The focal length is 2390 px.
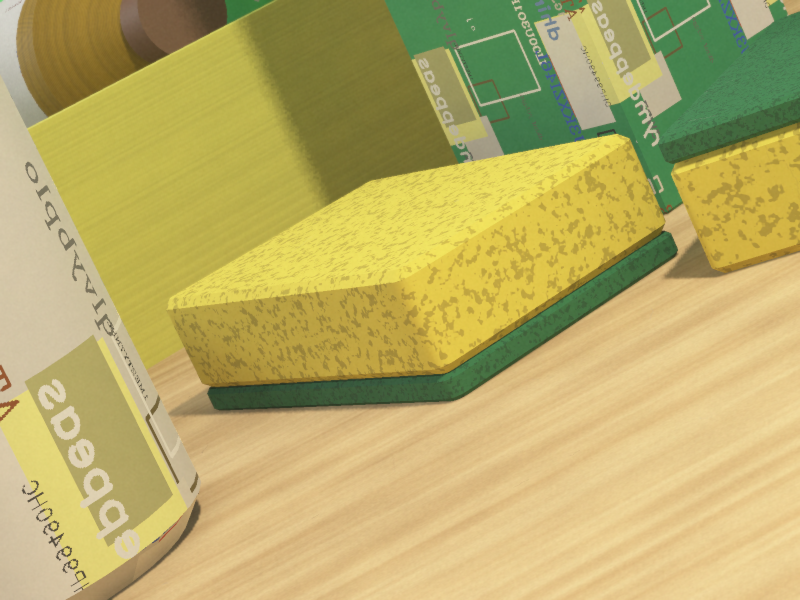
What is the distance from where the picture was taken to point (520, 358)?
1.663ft

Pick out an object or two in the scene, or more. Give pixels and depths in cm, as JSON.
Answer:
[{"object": "sponge", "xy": [425, 280], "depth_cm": 49.4}]

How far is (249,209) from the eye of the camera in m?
0.695

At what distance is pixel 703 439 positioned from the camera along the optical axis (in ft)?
1.333

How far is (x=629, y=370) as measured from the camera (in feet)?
1.523

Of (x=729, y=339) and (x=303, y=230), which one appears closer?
(x=729, y=339)

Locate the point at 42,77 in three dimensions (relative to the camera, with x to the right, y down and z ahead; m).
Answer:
(-0.111, -0.069, 0.745)

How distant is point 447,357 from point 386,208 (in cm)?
7.9

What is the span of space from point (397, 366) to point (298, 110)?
0.212 metres

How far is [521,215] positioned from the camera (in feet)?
1.668

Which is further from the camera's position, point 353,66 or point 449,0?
point 353,66

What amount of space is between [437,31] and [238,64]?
0.368ft

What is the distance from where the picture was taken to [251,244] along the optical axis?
2.280 feet

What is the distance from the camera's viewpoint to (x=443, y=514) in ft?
1.411

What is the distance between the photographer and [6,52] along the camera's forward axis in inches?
30.06

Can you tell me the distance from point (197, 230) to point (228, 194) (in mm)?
15

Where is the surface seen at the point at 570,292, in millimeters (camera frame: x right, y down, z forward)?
(37, -2, 517)

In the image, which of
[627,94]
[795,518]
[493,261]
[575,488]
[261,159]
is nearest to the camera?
[795,518]
